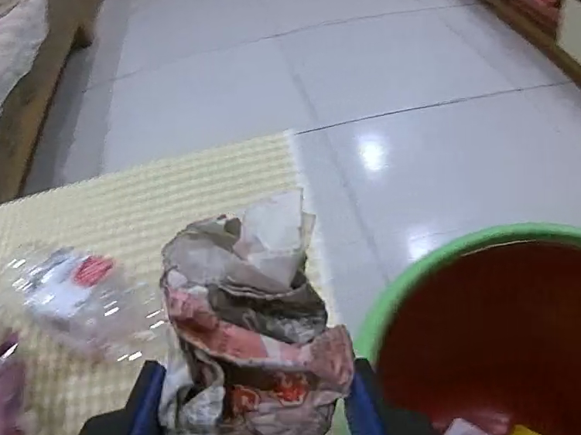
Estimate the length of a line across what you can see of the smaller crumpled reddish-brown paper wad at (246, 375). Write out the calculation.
Real size ≈ 3.9 cm
Endpoints: (181, 372), (350, 382)
Size in pixels = √((350 − 181)² + (382 − 372)²) = 169 px
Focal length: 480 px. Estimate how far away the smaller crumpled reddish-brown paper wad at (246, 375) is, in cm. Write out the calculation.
Depth = focal length × real size ÷ size in pixels = 480 × 3.9 ÷ 169 = 11.1 cm
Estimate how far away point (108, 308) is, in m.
0.281
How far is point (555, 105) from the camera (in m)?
1.036
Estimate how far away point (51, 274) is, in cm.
29.5
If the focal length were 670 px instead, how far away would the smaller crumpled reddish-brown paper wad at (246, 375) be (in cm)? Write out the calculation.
Depth = focal length × real size ÷ size in pixels = 670 × 3.9 ÷ 169 = 15.5 cm
